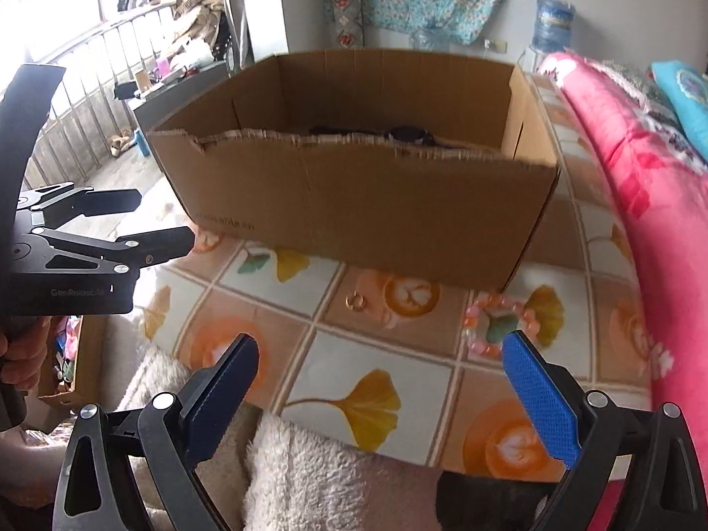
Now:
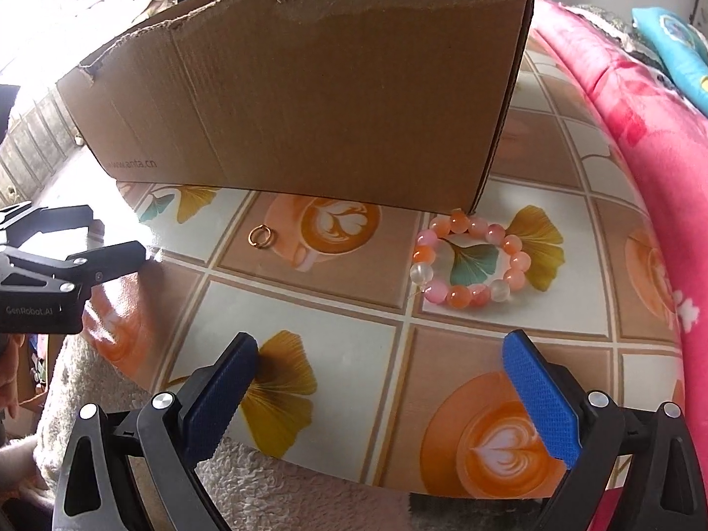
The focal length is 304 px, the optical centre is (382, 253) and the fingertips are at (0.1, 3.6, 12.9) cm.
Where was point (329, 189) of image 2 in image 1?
[402, 268]
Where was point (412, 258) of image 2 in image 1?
[462, 323]
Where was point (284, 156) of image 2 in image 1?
[376, 246]
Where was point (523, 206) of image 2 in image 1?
[539, 285]
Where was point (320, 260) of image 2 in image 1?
[400, 321]
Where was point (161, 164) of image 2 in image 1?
[259, 229]
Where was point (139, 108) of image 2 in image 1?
[250, 187]
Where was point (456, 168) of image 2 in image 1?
[495, 266]
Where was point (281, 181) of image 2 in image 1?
[366, 258]
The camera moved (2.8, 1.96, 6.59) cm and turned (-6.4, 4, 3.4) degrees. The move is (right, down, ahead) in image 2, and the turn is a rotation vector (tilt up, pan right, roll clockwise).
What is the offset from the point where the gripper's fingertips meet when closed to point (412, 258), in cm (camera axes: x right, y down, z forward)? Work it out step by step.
In image 1: (462, 323)
Lens distortion: too large to triangulate
Depth by eye ≈ 13.2 cm
Right of the camera = (x - centre x) · depth / focal length = (412 - 382) · 13.2 / 304 = 1.3 cm
Down from the camera = (y - centre y) · depth / focal length = (258 - 253) · 13.2 / 304 = 0.2 cm
Offset = (right, down, depth) - fingertips = (1.3, 0.2, 13.2) - (0.1, 3.6, 12.9) = (1.2, -3.4, 0.3) cm
If I closed now, would that point be between the fingertips? no
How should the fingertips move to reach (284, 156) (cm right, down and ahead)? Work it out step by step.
In image 1: (376, 246)
Lens distortion: too large to triangulate
Depth by eye ≈ 13.4 cm
Right of the camera ≈ -4.6 cm
Down from the camera ≈ -4.6 cm
Offset = (right, down, depth) - fingertips = (-4.6, -4.6, 13.4) - (0.1, 3.6, 12.9) = (-4.7, -8.2, 0.5) cm
If I closed now, would that point be between the fingertips? no
